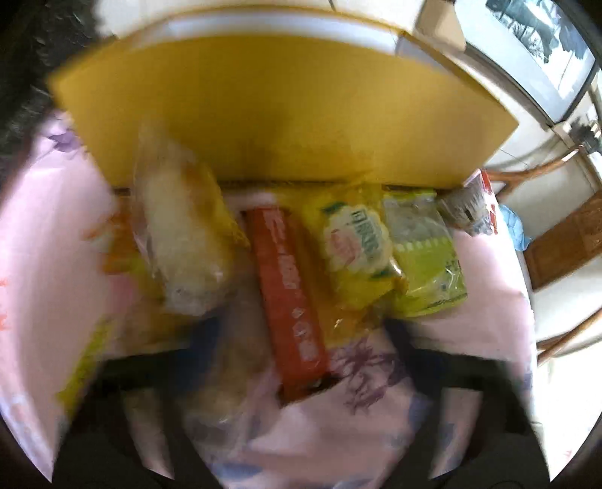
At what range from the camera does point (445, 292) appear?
0.150 m

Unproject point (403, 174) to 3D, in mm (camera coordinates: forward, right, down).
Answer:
(162, 80, -50)

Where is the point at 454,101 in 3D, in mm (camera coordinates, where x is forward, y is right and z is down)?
(95, 90, -81)

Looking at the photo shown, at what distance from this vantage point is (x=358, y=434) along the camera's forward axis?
108 millimetres

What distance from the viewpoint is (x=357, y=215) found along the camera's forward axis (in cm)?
13.9

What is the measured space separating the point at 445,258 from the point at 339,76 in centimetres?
15.1

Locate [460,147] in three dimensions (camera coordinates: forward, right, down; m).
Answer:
(0.130, 0.117, -0.068)

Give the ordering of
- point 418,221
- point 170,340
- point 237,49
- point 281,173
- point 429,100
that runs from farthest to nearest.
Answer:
point 418,221 → point 281,173 → point 170,340 → point 429,100 → point 237,49

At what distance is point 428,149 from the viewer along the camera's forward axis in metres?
0.135

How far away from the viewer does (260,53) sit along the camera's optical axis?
7.4 cm

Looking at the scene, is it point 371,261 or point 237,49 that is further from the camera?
point 371,261

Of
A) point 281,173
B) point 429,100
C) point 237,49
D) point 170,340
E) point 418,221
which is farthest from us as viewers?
point 418,221

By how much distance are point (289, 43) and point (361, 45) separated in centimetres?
3.1

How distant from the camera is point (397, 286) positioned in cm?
13.9

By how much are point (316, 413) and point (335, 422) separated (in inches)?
0.57

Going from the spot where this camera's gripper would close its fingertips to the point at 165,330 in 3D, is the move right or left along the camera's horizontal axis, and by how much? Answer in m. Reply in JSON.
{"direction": "left", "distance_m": 0.086}

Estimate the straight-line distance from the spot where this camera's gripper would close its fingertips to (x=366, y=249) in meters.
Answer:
0.048

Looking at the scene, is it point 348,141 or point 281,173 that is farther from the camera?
point 281,173

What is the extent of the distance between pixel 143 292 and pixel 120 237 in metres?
0.052

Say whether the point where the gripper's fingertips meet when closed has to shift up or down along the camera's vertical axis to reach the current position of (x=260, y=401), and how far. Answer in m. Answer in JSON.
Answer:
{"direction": "down", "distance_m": 0.063}

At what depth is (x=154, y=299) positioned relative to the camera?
12.7 cm

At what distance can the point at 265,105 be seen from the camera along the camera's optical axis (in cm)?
10.1

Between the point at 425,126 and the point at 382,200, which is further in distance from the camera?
the point at 382,200

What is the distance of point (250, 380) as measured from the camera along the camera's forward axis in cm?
11.9

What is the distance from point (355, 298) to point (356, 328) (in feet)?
0.100

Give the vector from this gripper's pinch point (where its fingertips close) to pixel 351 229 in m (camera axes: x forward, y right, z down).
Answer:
(0.005, 0.030, -0.041)
